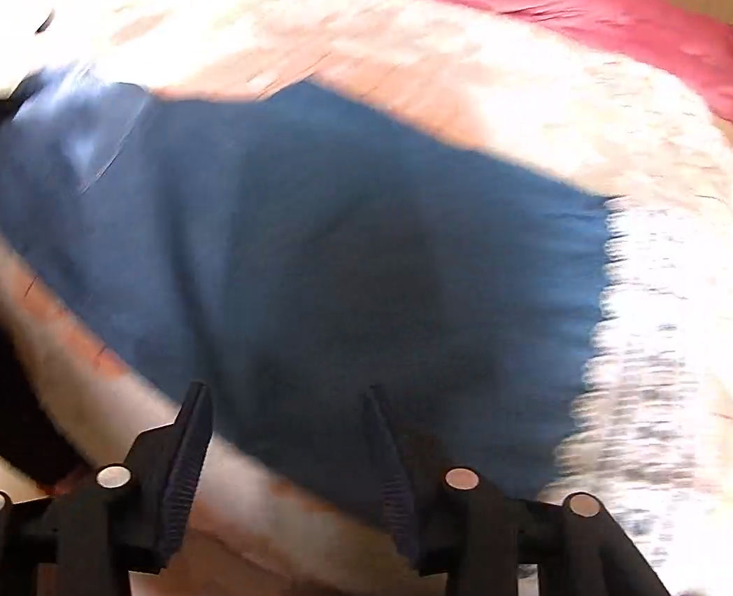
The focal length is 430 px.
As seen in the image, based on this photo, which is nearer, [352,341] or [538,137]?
[352,341]

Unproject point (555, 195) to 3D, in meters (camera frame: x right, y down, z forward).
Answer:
(0.118, -0.061, 0.241)

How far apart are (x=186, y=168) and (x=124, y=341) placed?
0.111 m

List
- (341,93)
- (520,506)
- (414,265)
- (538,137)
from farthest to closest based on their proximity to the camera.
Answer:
1. (538,137)
2. (341,93)
3. (414,265)
4. (520,506)

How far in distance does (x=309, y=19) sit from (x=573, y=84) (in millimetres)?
360

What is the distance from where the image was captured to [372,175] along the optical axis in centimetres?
24.1

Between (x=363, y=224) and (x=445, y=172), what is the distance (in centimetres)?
7.1

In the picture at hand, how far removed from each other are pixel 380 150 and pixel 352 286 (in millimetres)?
110

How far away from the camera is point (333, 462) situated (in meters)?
0.151

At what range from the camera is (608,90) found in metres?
0.444

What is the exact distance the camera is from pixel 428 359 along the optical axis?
6.67 inches

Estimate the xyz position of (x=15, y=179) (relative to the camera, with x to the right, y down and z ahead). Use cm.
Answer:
(-23.3, -8.2, 21.0)

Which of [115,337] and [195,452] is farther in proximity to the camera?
[115,337]

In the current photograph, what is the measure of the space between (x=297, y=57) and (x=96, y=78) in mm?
209

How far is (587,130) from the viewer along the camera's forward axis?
1.141 ft

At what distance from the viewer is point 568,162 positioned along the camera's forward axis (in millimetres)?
300

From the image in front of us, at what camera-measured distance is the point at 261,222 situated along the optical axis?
0.686 feet

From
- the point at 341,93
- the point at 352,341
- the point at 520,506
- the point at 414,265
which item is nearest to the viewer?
the point at 520,506

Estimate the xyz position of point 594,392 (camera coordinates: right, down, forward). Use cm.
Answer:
(9.9, 4.0, 16.3)

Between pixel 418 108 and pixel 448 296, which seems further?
pixel 418 108

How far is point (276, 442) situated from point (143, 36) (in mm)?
575

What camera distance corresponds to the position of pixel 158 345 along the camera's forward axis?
0.577ft

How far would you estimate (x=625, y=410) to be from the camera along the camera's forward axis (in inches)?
6.35
